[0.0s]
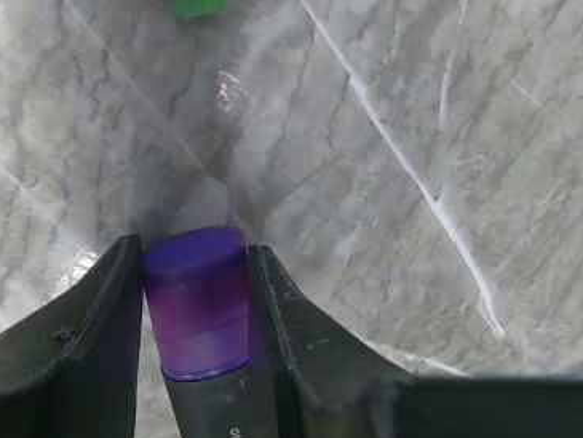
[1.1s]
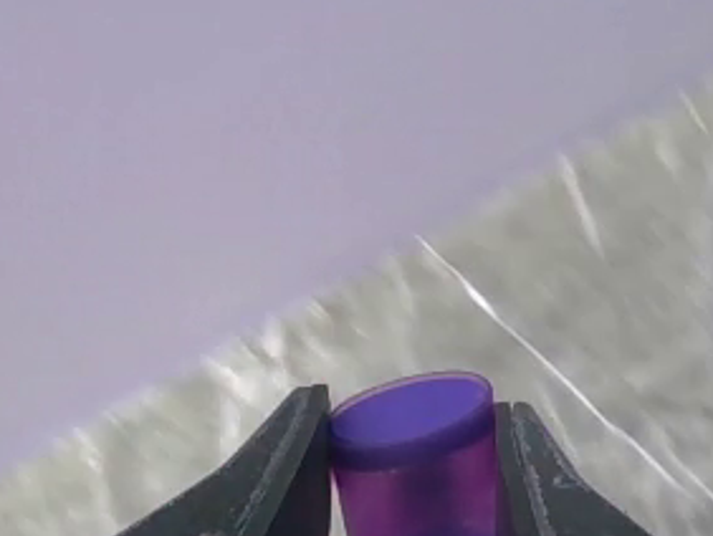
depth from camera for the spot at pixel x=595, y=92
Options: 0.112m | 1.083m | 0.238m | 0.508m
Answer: 0.508m
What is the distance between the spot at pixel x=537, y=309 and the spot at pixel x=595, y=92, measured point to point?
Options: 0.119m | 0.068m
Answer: 0.119m
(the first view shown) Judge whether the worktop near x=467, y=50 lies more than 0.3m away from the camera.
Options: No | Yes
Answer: No
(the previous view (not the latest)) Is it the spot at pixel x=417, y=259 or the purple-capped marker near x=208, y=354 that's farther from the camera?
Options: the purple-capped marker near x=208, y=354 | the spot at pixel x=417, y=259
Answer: the spot at pixel x=417, y=259
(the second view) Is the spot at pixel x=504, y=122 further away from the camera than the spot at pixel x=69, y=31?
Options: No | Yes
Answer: Yes
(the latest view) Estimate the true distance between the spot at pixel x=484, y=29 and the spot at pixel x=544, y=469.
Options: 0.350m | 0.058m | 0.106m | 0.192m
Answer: 0.350m
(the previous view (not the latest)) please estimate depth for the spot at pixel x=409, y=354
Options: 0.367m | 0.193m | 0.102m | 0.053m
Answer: 0.193m
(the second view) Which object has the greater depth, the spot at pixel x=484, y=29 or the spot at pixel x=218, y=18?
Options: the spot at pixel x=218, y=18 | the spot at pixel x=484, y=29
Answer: the spot at pixel x=484, y=29
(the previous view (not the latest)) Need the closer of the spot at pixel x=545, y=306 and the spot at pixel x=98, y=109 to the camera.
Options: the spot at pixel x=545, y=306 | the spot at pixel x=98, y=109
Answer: the spot at pixel x=98, y=109
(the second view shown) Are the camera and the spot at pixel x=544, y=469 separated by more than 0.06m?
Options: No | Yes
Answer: Yes
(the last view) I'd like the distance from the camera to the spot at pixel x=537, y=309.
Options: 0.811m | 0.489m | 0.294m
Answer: 0.489m
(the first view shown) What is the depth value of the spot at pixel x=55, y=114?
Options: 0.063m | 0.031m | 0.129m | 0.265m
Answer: 0.129m
